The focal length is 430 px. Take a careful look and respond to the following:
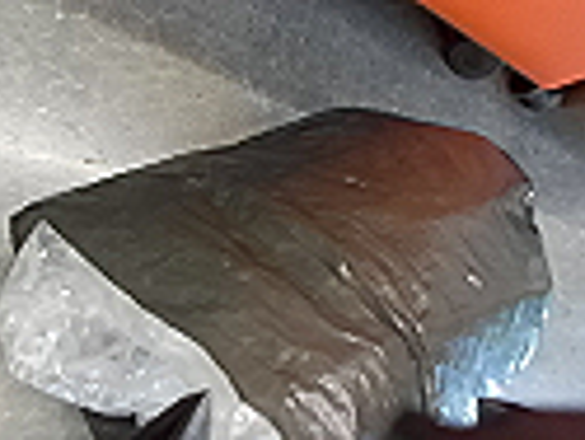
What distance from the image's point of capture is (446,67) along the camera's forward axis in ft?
2.130

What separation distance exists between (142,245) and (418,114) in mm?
515

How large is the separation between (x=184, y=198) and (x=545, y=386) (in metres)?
0.763

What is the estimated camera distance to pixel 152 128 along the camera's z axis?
379mm

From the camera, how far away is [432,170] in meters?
0.226

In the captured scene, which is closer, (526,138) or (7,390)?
(7,390)

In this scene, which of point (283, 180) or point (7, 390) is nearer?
point (283, 180)

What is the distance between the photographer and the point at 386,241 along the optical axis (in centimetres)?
17.6

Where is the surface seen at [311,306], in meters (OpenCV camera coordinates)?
(0.006, 0.030, 0.145)

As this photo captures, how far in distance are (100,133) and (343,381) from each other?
1.016 feet

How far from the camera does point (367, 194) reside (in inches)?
7.77

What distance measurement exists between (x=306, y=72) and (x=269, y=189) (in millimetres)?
339

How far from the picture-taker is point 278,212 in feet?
0.577

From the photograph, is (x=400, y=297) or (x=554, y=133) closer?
(x=400, y=297)

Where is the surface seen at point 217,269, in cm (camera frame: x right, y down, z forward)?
(-2.7, 1.8, 15.3)

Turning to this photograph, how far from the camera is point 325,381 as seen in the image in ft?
0.427

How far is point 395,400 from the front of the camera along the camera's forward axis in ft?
0.478

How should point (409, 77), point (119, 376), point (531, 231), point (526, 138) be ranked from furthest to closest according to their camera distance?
point (526, 138)
point (409, 77)
point (531, 231)
point (119, 376)

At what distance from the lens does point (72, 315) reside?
20.5 cm

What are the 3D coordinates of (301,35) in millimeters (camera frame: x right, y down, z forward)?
(10, -214, 492)

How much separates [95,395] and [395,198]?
0.175 m

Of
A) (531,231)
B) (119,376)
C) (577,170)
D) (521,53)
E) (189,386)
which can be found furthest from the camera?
(577,170)

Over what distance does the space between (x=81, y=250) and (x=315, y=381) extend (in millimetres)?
106
